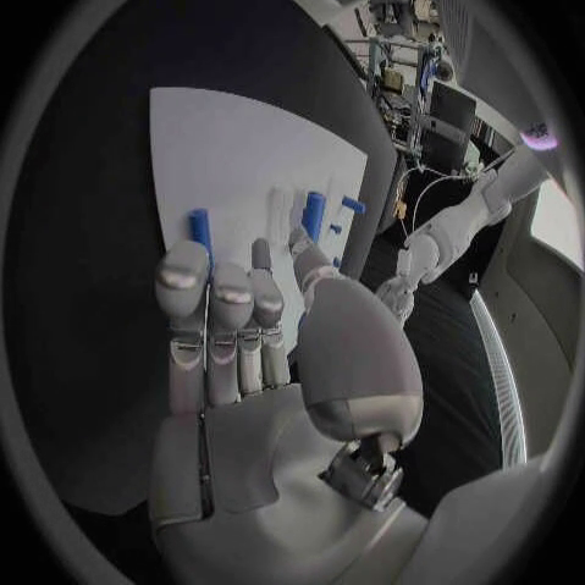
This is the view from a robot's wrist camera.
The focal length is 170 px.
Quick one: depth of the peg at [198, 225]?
10.7 centimeters

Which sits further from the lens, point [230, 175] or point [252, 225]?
point [252, 225]

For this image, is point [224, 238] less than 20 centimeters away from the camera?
yes

